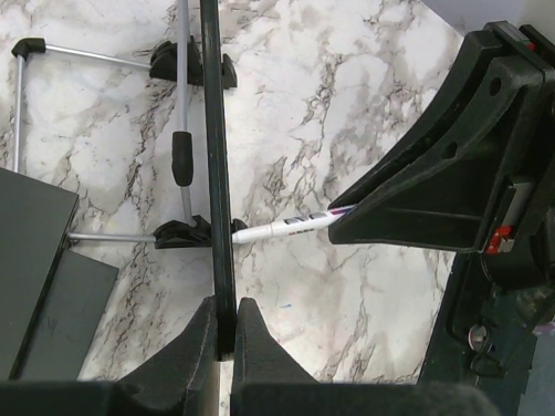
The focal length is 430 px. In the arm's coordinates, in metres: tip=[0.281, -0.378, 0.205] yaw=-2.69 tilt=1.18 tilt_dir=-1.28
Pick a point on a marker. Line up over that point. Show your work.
Marker: at (315, 220)
Where the gripper would land: (148, 344)
Gap right in the image: about 0.073 m
Gap up in the image: about 0.064 m
Image right, in the arm's axes = (cos(yaw), sin(yaw)) = (cos(-2.69), sin(-2.69)) = (-0.900, -0.436)
Image up, in the arm's axes = (-sin(yaw), cos(yaw)) = (0.436, -0.900)
Move = gap right * image right + gap up * image up = 0.073 * (-0.900, -0.436) + 0.064 * (0.436, -0.900) = (-0.038, -0.089) m
New position = tip + move = (0.281, -0.378) + (-0.038, -0.089) = (0.243, -0.467) m
Distance to move = sqrt((-0.038)^2 + (-0.089)^2) = 0.097 m
Lined up before the move (within 0.02 m)? 0.097 >= 0.02, so no
